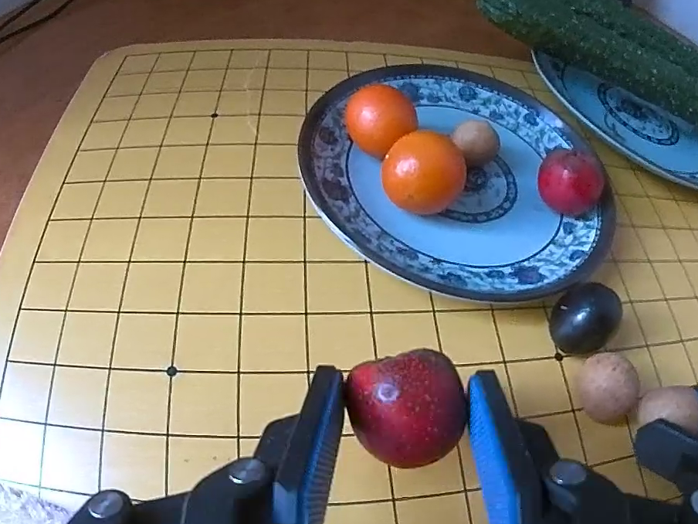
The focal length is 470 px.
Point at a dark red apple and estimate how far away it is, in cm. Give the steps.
Position in the image: (405, 403)
Edges: (351, 424), (465, 396)
Size in pixels = sqrt((465 - 351)^2 + (424 - 396)^2) = 117 px
Physical size ≈ 2.9 cm
Depth = focal length * physical size / size in pixels = 470 * 2.9 / 117 = 11.6 cm
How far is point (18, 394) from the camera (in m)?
0.122
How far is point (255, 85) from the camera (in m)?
0.237
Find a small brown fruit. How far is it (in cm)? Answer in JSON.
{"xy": [607, 382], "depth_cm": 14.5}
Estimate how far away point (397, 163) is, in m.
0.178
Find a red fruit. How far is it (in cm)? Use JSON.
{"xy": [568, 180], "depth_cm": 19.1}
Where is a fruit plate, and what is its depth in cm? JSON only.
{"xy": [499, 246], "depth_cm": 19.4}
